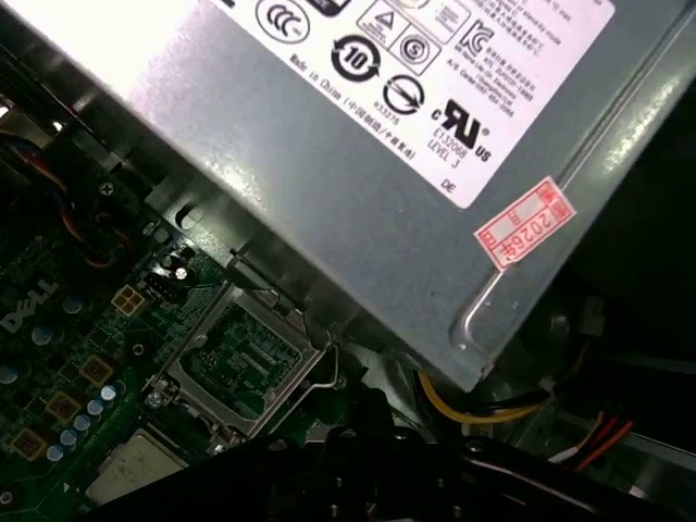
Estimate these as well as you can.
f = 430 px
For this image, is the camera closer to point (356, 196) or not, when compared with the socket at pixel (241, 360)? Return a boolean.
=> true
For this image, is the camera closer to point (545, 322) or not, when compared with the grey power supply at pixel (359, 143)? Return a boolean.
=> false
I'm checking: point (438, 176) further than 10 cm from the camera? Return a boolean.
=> false
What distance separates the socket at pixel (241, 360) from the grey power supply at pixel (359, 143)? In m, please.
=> ~0.152 m
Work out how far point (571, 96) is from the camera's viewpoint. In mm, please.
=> ~64 mm
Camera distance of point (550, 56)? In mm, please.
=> ~64 mm
